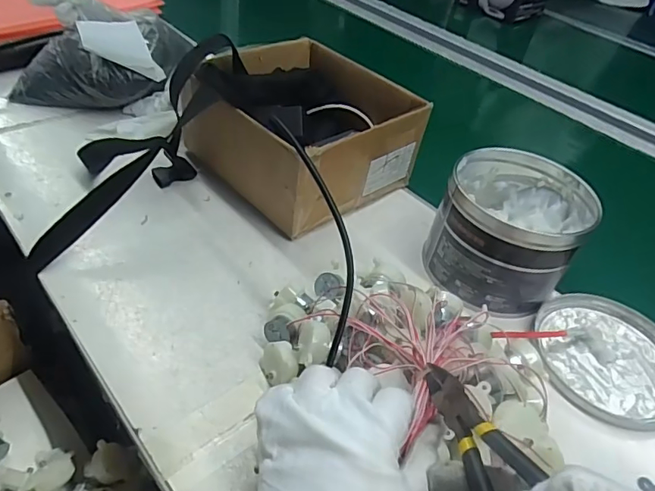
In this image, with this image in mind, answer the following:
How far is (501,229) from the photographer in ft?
1.340

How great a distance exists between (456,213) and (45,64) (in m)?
0.528

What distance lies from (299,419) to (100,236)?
0.971 feet

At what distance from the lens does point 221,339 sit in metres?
0.396

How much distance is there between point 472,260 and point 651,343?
7.23 inches

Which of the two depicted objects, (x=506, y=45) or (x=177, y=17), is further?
(x=177, y=17)

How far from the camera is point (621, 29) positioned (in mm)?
1370

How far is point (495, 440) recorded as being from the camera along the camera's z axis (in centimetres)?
26.0

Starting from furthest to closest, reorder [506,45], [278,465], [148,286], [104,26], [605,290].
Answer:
[506,45] → [605,290] → [104,26] → [148,286] → [278,465]

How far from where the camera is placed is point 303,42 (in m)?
0.598

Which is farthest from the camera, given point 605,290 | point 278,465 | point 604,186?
point 605,290

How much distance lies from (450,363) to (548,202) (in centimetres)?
23.6

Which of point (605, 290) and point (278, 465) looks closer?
point (278, 465)

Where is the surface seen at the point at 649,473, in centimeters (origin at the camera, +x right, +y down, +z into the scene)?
(23.3, 16.5, 36.2)

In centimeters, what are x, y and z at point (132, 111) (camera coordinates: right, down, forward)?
(-25.1, -17.2, 61.9)

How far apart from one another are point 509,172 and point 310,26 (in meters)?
1.155

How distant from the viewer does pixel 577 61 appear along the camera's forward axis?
144.6 cm

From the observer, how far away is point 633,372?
0.430 m

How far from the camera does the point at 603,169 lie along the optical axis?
0.815m

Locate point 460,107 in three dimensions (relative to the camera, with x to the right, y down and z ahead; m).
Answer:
(0.349, -0.364, 1.298)

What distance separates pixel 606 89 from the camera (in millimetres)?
1417

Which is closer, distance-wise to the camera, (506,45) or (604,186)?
(604,186)

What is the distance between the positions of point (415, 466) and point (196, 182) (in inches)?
14.86
